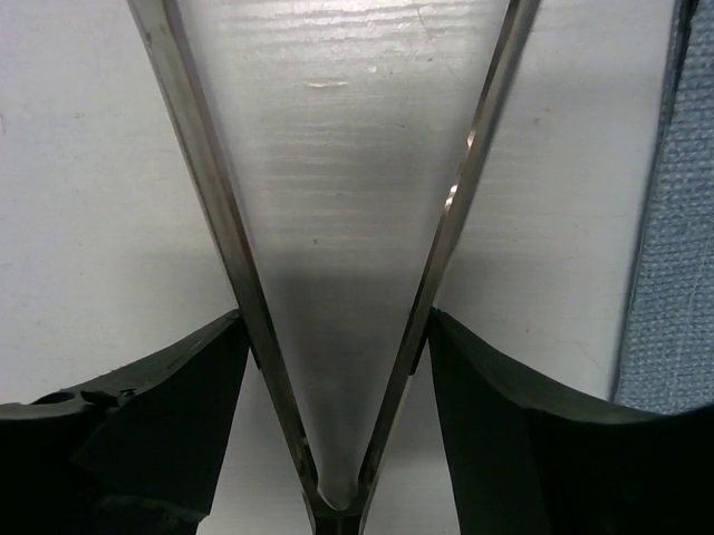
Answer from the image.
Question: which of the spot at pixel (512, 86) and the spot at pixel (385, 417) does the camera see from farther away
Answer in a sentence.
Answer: That would be the spot at pixel (385, 417).

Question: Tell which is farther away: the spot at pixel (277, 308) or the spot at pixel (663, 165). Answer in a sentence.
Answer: My answer is the spot at pixel (277, 308).

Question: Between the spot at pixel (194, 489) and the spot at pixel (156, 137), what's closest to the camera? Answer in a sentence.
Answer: The spot at pixel (194, 489) sits closer.

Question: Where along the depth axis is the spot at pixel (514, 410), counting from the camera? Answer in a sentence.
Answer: The spot at pixel (514, 410) sits about 7.2 cm away.

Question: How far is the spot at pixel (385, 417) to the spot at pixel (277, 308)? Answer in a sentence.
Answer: I get 6.0 cm.

